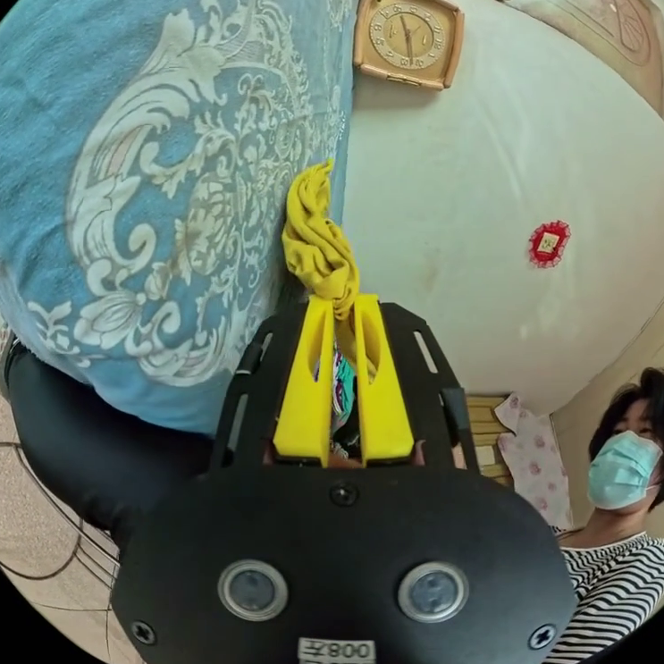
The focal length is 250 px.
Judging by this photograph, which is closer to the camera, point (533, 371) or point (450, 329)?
point (450, 329)

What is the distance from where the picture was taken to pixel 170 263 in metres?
0.184

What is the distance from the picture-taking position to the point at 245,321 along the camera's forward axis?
390mm

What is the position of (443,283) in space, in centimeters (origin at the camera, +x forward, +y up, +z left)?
(185.7, 37.5, -89.7)

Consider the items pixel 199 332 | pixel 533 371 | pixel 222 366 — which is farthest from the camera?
pixel 533 371

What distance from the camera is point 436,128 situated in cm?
105.8

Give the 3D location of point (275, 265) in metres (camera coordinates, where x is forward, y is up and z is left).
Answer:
(0.494, 0.134, 0.117)

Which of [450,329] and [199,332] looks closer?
[199,332]

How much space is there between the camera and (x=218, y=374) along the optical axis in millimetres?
309

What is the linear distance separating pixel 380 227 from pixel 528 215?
110.9 centimetres

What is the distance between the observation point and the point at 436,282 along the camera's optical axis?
1.860m

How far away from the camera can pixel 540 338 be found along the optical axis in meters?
2.147

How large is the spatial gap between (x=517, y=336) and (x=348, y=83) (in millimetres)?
2620

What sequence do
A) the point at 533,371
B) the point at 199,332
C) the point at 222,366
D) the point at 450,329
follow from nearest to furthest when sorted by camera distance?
the point at 199,332 < the point at 222,366 < the point at 450,329 < the point at 533,371

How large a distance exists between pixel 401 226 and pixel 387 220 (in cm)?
11.0

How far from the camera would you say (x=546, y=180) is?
3.580ft

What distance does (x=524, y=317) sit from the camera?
198.5cm

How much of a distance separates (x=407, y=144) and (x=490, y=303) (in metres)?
1.495

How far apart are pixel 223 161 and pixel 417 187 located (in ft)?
4.896

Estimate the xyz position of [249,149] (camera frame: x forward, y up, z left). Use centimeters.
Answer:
(27.2, 24.3, 11.6)

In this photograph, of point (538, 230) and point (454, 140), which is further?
point (538, 230)

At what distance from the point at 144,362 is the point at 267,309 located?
1.030 ft

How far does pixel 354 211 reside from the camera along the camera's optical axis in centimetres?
153.1
